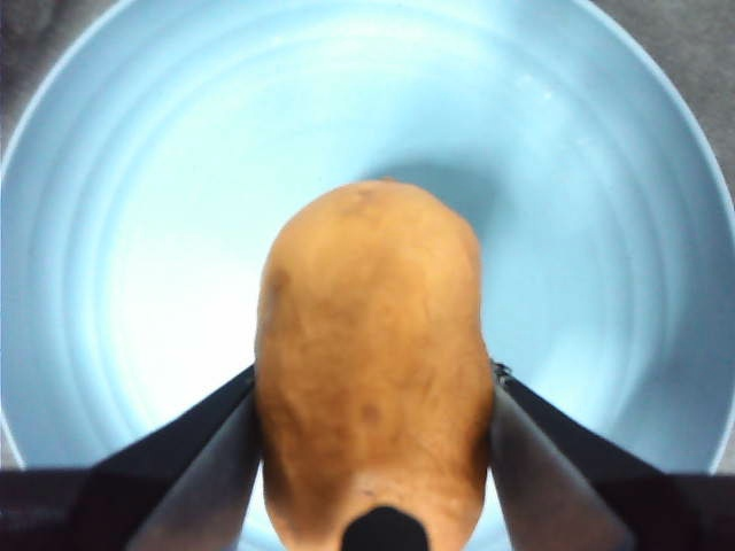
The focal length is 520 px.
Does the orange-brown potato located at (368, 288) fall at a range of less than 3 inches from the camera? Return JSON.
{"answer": false}
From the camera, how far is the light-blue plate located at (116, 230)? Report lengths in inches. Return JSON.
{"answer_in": 6.1}
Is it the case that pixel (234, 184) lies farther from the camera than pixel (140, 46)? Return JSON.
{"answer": true}
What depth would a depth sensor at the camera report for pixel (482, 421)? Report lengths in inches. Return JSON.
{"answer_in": 4.2}
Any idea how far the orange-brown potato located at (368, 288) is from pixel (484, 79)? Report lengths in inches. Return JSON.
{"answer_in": 3.1}
